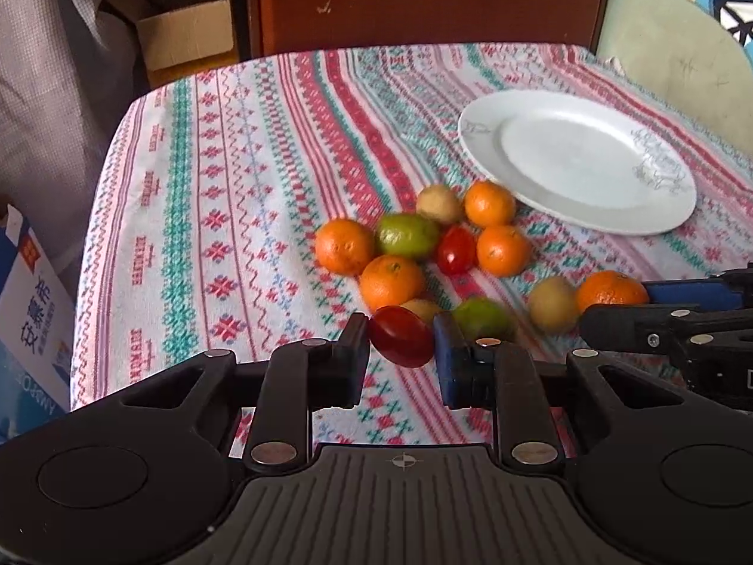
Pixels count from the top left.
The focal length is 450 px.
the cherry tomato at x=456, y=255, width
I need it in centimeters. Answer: about 2.2 cm
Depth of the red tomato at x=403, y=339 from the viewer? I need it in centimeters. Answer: about 14.0 cm
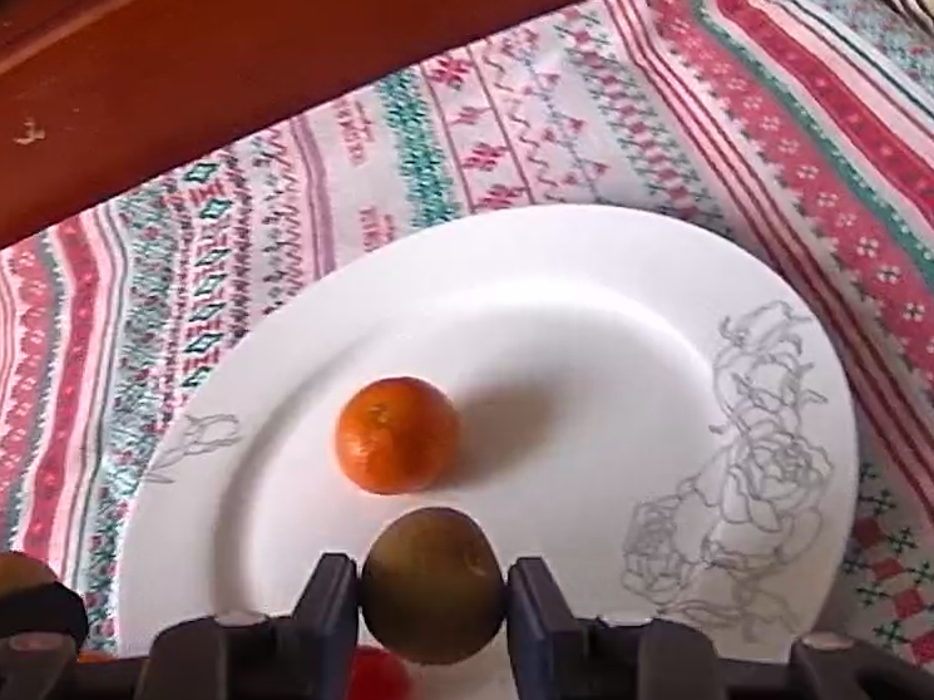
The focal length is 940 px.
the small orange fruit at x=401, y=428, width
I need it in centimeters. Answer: about 3.2 cm
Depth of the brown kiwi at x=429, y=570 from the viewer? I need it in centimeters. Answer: about 14.2 cm
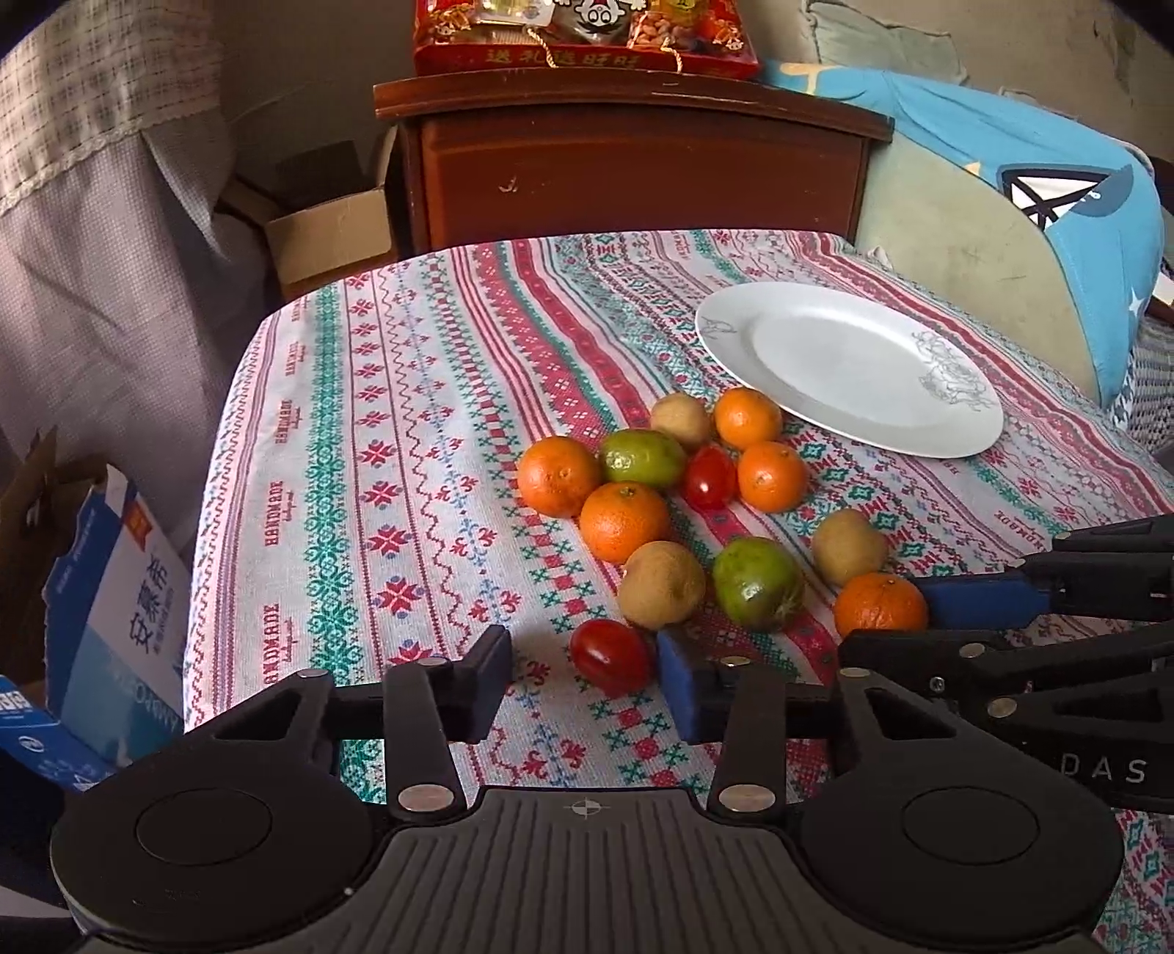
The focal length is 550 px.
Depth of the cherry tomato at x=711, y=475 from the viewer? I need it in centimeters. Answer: about 21.5 cm
